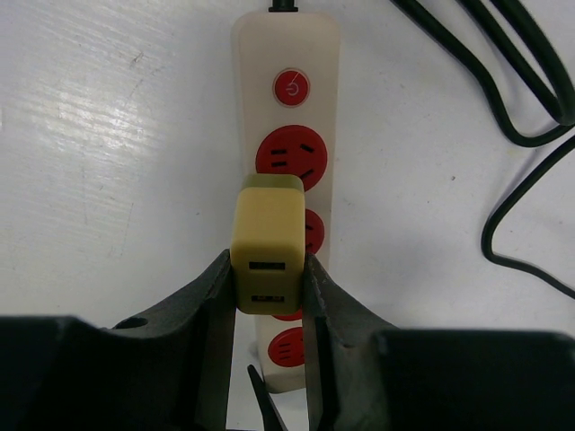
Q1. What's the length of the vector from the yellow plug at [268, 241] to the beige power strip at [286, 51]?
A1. I get 0.086 meters.

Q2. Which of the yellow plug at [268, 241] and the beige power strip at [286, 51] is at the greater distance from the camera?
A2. My answer is the beige power strip.

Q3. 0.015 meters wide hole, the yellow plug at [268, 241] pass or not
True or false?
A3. False.

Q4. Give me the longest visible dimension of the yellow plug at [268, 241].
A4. Probably 0.060 meters.

